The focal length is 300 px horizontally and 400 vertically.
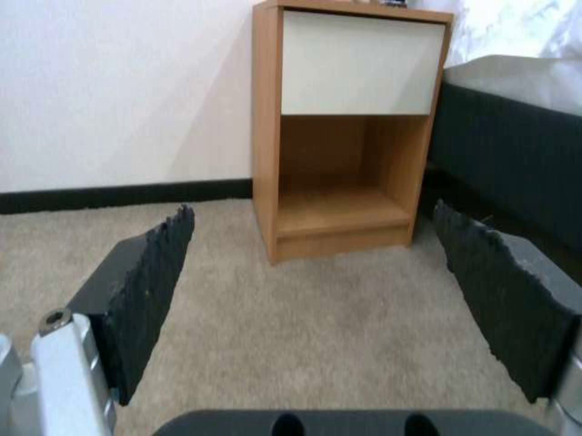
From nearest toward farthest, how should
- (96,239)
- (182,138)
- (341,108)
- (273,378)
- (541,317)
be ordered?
(541,317), (273,378), (341,108), (96,239), (182,138)

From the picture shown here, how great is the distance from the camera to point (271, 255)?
704mm

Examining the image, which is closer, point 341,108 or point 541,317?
point 541,317

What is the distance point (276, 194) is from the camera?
25.79 inches

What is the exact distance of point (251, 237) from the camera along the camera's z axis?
2.628ft

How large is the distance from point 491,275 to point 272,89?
54.3 centimetres

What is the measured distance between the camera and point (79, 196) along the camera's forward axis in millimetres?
836

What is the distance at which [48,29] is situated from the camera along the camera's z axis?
699mm

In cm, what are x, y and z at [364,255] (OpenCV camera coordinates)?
(18.6, 7.8, 75.9)

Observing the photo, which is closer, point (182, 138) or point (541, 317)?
point (541, 317)

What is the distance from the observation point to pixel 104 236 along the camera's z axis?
758 mm

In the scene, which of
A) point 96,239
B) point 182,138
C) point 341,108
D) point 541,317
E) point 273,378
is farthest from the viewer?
point 182,138

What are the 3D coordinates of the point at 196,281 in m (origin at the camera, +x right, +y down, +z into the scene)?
(-0.212, 0.111, 0.650)

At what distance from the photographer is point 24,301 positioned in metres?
0.575

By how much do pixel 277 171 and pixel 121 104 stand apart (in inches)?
19.00

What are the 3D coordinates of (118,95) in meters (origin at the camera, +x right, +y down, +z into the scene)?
(-0.463, -0.239, 0.783)

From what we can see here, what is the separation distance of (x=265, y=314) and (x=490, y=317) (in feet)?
1.721

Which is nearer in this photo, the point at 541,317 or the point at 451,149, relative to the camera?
the point at 541,317

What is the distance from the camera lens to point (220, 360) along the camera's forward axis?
503 mm

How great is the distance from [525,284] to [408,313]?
0.578 metres

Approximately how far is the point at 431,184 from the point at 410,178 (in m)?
0.363

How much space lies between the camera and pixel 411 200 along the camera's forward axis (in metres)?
0.767

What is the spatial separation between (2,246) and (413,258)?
1.004m
